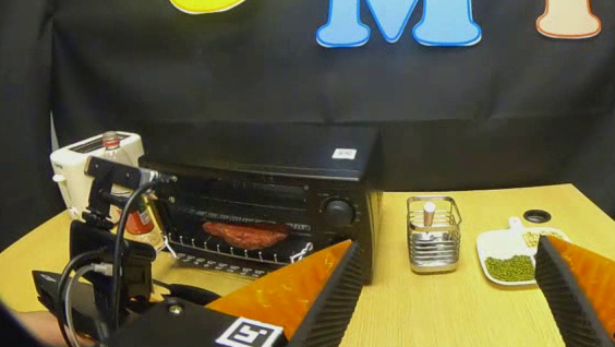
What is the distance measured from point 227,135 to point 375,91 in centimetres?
31.8

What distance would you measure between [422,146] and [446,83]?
159mm

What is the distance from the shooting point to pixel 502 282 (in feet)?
1.292

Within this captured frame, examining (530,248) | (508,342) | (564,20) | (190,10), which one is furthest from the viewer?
(190,10)

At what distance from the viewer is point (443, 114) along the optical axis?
0.666 metres

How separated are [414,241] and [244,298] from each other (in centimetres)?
40.2

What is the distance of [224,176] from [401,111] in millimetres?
409

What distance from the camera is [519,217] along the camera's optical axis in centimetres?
55.2

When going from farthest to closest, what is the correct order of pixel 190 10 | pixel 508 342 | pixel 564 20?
pixel 190 10, pixel 564 20, pixel 508 342

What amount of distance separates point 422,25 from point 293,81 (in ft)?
0.994

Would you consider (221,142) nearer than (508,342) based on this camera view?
No

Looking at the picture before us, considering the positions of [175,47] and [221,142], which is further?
[175,47]

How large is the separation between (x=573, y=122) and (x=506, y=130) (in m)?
0.159

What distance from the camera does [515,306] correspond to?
0.358 m

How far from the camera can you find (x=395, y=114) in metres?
0.695

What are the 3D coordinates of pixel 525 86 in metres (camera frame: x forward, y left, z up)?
(0.593, -0.439, 0.194)

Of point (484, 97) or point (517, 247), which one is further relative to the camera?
point (484, 97)

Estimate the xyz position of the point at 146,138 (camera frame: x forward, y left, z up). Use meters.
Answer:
(0.894, 0.453, 0.077)

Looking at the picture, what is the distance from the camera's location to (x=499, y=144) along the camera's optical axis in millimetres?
652

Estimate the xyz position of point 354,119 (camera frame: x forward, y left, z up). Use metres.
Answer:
(0.723, -0.099, 0.128)

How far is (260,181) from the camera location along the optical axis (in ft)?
1.458

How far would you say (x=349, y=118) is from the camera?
2.383 ft

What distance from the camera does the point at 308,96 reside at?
0.736 metres
